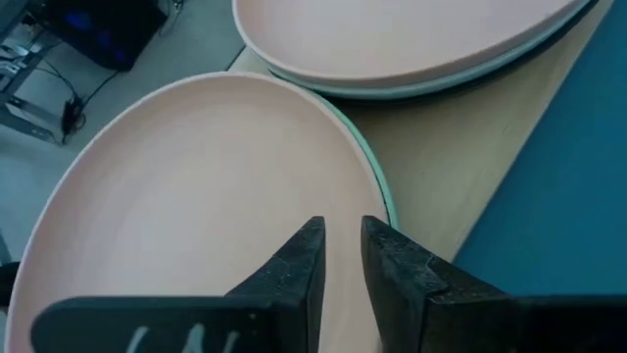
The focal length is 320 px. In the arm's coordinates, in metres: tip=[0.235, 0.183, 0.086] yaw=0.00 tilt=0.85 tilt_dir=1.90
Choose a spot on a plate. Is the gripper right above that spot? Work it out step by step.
Plate: at (229, 158)
Spot straight below the gripper: (367, 255)
Gap right in the picture ≈ -0.070 m
Gap up in the picture ≈ 0.056 m
Picture right, in the arm's axes = (cos(yaw), sin(yaw)) = (cos(0.00), sin(0.00)) = (1.000, 0.000)
Picture up, in the arm's axes = (-sin(yaw), cos(yaw)) = (0.000, 1.000)
Move = gap right × picture right + gap up × picture up = -0.070 × (1.000, 0.000) + 0.056 × (0.000, 1.000) = (-0.070, 0.056) m
Target = tip + move = (0.235, 0.183) + (-0.070, 0.056) = (0.165, 0.239) m
Length of the move = √((-0.070)² + 0.056²) = 0.090 m
Lined up (within 0.02 m)? 0.090 ≥ 0.02, so no
